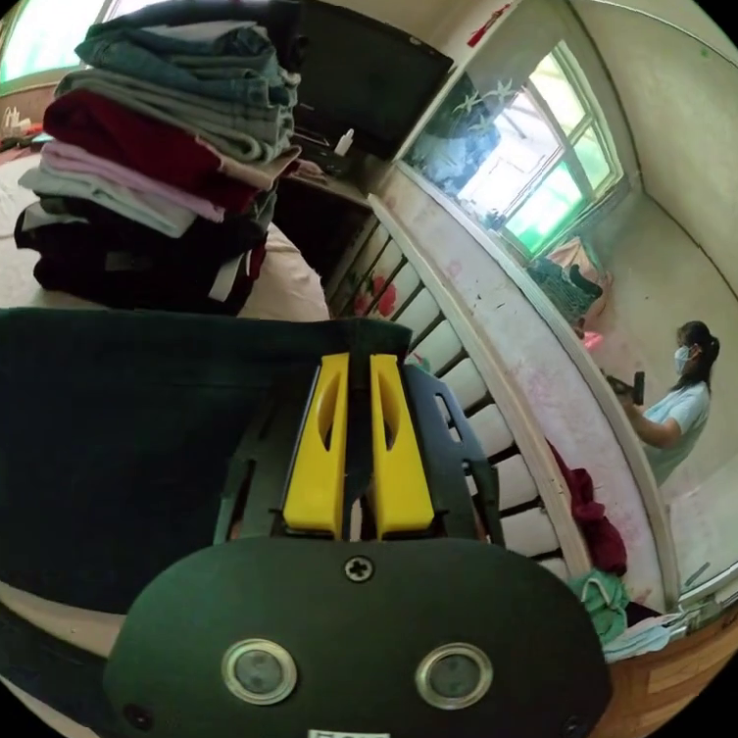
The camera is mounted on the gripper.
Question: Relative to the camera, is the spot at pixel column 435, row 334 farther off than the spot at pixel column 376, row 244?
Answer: No

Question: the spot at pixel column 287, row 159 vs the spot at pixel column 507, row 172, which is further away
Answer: The spot at pixel column 507, row 172

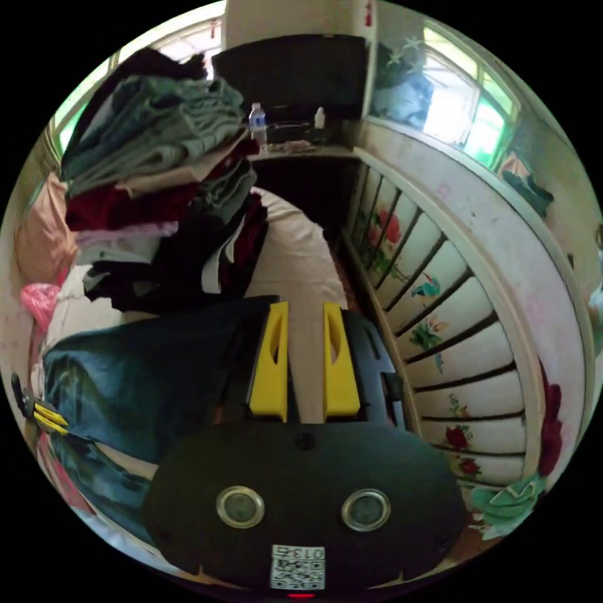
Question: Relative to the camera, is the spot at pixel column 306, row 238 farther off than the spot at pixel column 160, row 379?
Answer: Yes

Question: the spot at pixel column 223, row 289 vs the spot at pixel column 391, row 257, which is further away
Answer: The spot at pixel column 391, row 257

